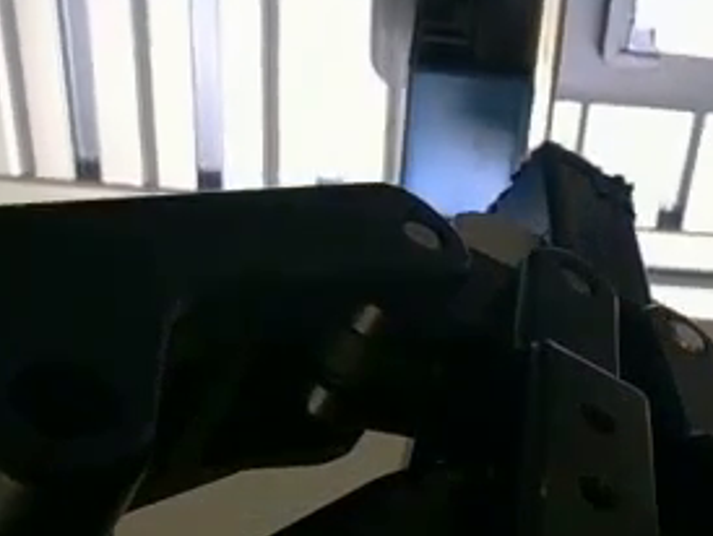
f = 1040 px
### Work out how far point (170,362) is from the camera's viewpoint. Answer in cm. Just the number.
10

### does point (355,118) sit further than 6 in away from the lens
yes

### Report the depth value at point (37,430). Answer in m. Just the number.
0.08

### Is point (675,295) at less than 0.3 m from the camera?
no

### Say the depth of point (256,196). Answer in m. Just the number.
0.11

